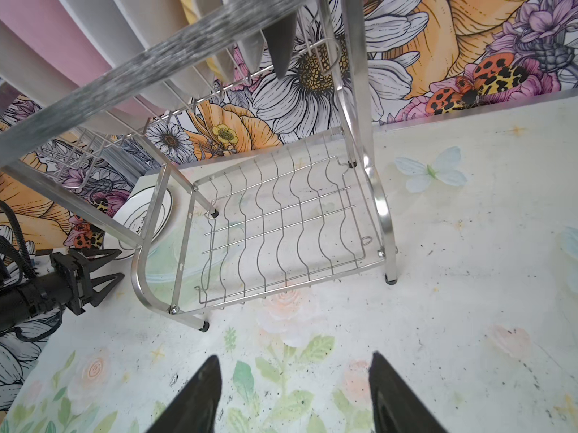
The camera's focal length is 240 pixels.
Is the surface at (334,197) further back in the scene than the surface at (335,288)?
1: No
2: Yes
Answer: 2
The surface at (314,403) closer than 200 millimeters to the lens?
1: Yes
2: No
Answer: 2
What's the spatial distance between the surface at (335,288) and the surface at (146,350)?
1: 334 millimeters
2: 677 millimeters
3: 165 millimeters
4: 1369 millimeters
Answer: 1
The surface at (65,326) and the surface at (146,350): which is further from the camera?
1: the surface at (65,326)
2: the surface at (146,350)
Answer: 1
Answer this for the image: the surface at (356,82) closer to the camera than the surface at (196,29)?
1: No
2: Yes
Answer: 1
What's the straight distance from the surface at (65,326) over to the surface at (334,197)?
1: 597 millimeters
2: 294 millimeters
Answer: 1
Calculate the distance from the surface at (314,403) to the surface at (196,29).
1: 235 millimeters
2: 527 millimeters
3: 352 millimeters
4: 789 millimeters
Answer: 3
